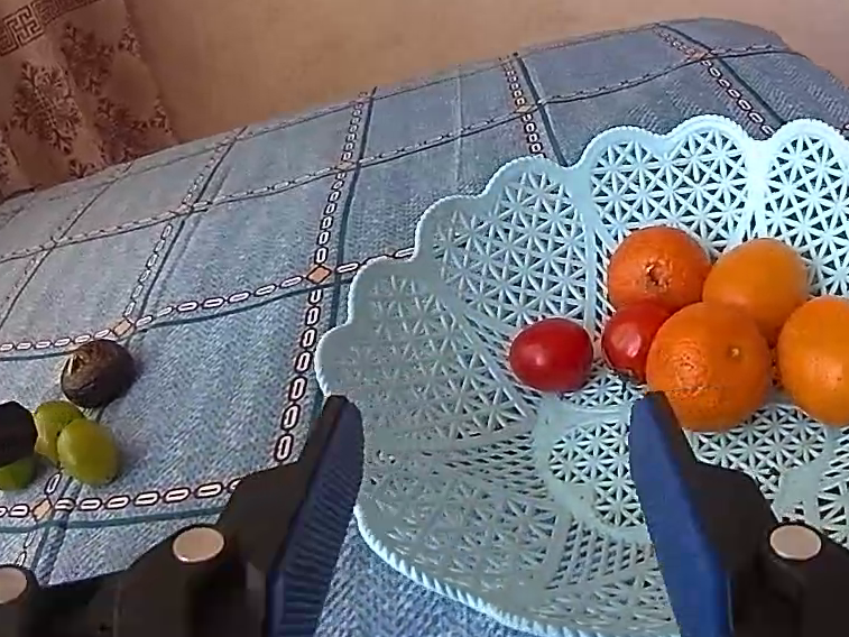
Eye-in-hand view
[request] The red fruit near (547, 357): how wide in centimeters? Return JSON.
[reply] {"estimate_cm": 2.9}
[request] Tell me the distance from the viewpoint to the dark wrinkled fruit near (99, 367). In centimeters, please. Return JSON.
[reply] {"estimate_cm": 29.7}
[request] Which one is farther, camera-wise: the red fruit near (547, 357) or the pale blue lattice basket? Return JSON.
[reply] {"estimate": "red fruit"}
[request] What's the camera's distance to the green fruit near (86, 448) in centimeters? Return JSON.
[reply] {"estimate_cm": 24.7}
